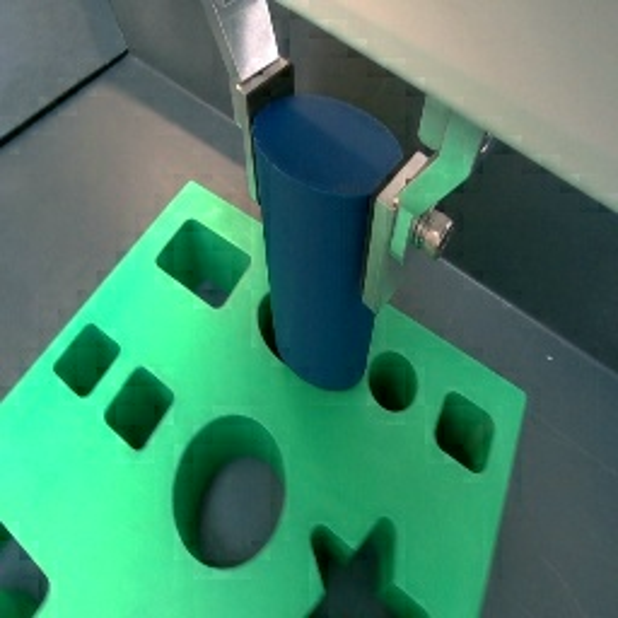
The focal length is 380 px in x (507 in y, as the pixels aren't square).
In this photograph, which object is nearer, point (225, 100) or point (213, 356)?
point (213, 356)

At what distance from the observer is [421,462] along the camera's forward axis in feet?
0.596

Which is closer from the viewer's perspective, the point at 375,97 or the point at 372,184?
the point at 372,184

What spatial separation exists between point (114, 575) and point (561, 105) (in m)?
0.192

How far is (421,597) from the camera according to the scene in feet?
0.517

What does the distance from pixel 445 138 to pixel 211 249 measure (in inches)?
7.40

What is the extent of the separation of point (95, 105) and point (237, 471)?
1.072 feet

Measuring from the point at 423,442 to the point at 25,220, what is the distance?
0.335m

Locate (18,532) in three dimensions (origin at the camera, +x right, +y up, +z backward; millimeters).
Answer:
(-125, -74, -165)

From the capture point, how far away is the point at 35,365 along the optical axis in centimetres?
20.0

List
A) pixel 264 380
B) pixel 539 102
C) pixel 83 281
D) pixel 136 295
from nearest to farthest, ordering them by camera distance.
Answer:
pixel 539 102
pixel 264 380
pixel 136 295
pixel 83 281

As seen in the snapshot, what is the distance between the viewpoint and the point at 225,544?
208 mm

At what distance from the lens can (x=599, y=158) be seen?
63 mm

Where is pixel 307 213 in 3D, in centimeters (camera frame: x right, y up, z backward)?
(0.2, 2.4, -12.5)

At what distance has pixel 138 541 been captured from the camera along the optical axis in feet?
0.539

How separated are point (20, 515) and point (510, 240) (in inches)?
11.93

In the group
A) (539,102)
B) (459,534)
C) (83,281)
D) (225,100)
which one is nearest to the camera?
(539,102)

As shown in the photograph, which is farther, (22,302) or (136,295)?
(22,302)

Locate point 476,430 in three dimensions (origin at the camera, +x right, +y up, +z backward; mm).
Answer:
(94, -50, -202)

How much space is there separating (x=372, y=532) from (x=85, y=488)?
137mm

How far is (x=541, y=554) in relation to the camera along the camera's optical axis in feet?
0.690

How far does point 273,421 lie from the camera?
189 millimetres

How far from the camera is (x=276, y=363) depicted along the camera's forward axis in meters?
0.203
